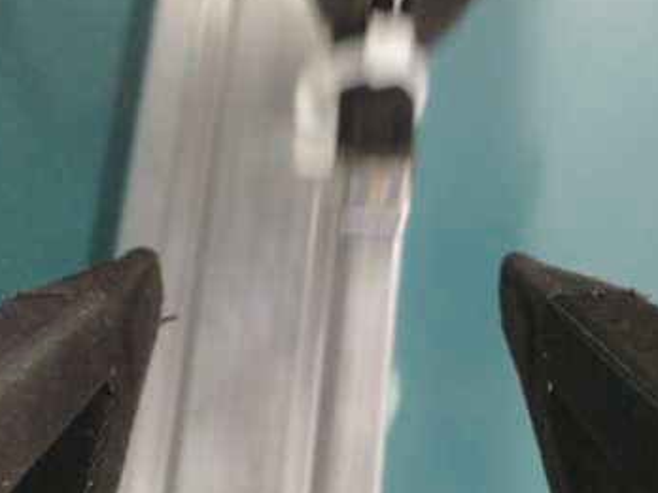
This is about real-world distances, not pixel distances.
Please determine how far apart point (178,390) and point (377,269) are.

roughly 4.7 centimetres

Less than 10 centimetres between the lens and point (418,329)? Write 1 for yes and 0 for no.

0

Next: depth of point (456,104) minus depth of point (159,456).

4.3 centimetres, approximately.

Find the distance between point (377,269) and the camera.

It's roughly 25.1 centimetres from the lens.

